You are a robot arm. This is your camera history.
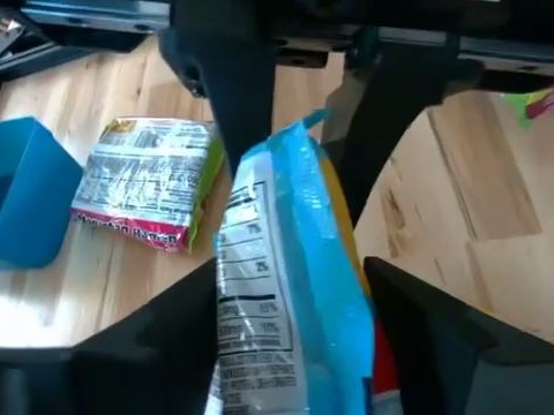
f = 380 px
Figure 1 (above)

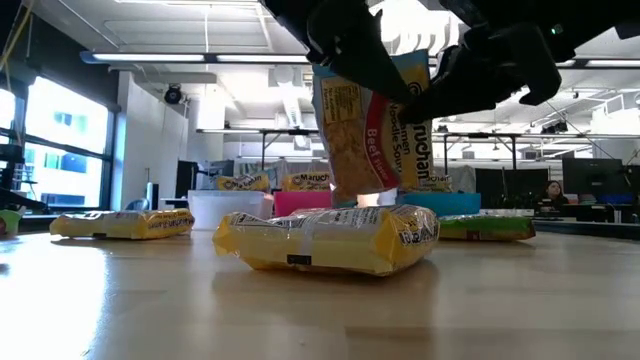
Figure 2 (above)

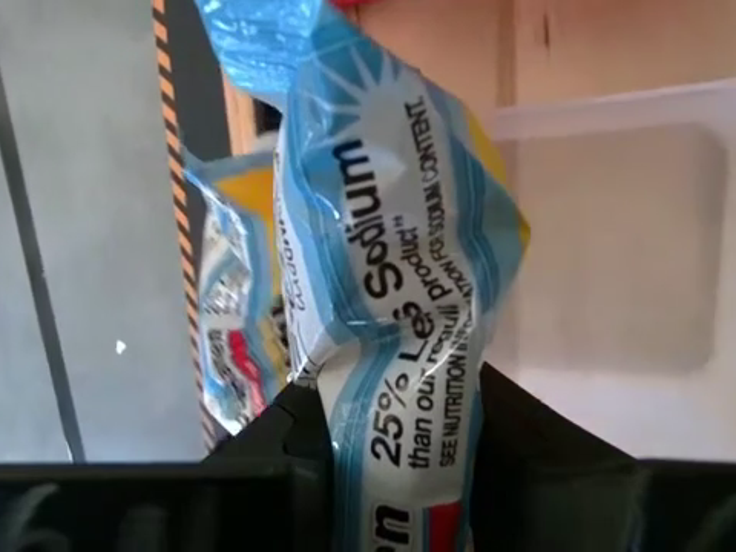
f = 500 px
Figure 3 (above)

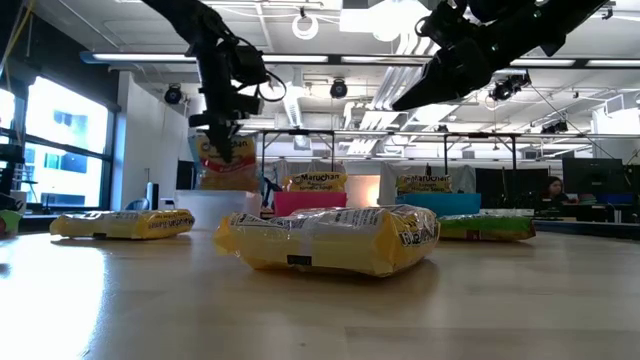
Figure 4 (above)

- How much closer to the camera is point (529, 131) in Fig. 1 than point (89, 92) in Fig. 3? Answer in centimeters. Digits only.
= 102.2
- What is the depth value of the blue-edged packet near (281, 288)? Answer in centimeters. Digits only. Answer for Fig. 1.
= 7.5
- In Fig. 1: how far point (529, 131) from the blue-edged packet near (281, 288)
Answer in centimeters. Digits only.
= 25.2
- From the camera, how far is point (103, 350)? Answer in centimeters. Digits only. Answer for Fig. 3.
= 148.3
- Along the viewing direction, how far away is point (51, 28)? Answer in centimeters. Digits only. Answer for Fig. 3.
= 126.3
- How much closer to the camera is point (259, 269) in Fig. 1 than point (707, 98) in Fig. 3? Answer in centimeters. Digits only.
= 11.0
